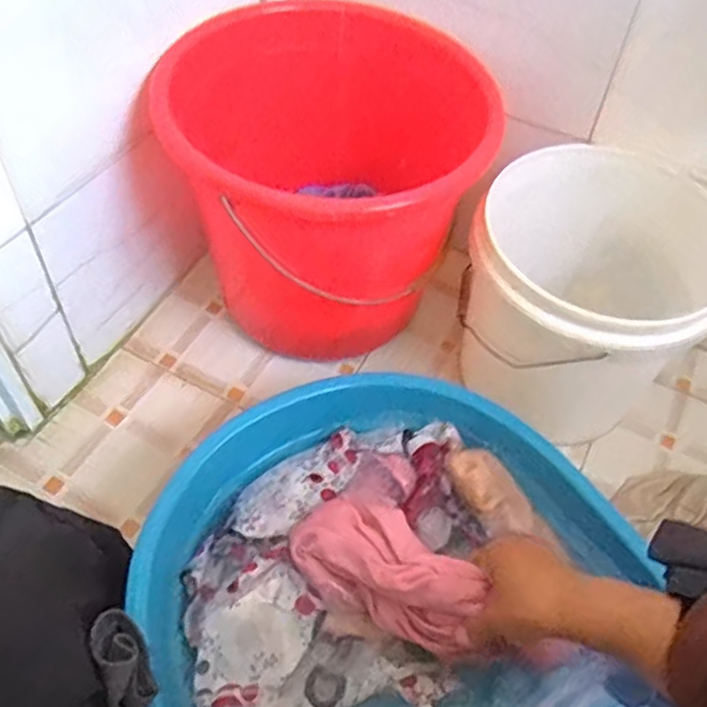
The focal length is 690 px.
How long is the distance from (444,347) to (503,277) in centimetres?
25.0

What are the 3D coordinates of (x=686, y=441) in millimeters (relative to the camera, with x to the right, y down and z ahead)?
(405, 107, 822)

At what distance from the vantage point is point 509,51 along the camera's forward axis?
2.530 feet

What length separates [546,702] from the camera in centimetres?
53.7

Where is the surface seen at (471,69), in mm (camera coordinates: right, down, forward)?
(131, -315, 760)

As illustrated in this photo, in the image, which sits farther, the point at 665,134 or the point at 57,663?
the point at 665,134

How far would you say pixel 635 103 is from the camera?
73.1 cm

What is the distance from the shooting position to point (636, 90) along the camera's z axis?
723mm

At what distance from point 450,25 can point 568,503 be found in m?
0.542

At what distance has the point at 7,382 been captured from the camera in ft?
2.350

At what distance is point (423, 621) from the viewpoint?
1.812 ft

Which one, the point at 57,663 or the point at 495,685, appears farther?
the point at 495,685

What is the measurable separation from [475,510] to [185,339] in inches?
17.01

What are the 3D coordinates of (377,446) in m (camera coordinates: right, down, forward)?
(0.024, 0.092, 0.678)

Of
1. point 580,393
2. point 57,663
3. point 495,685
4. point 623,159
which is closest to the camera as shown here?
point 57,663

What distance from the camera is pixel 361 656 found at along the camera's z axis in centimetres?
56.0

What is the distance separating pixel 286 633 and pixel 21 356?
1.305 ft

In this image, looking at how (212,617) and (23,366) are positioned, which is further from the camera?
(23,366)

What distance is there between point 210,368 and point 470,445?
1.133ft

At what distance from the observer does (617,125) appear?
756 millimetres

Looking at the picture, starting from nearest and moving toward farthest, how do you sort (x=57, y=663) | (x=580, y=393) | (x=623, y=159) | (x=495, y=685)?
(x=57, y=663) < (x=495, y=685) < (x=623, y=159) < (x=580, y=393)

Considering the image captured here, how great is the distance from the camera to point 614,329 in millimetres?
616

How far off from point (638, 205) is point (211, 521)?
54.1 centimetres
